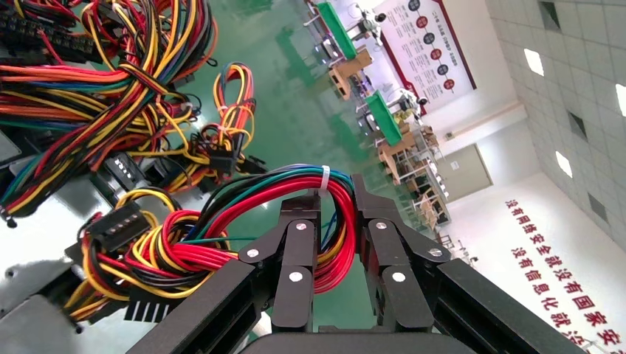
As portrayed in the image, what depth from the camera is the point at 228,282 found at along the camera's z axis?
3.43 inches

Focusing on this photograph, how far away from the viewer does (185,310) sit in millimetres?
77

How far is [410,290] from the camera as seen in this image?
8.0 centimetres

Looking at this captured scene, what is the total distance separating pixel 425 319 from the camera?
72 mm

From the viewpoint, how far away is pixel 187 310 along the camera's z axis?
0.077 m
